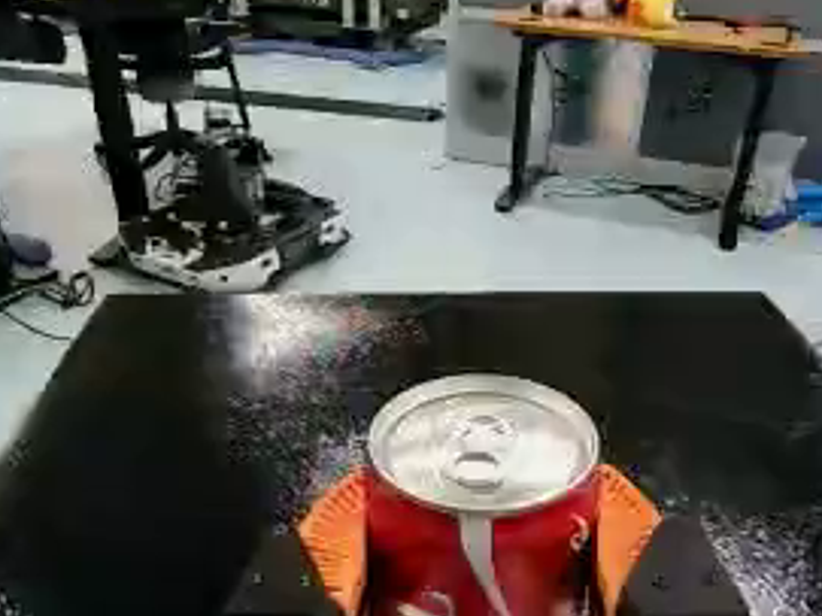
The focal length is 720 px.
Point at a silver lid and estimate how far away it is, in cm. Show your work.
Pixel: (477, 441)
Edges: (368, 446), (596, 446)
Size in pixels = 596 - 368 = 228 px
Actual size ≈ 5.3 cm
Depth = focal length × actual size / size in pixels = 720 × 5.3 / 228 = 16.7 cm
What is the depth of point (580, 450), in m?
0.168
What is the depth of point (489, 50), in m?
3.110
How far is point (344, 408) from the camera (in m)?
0.391
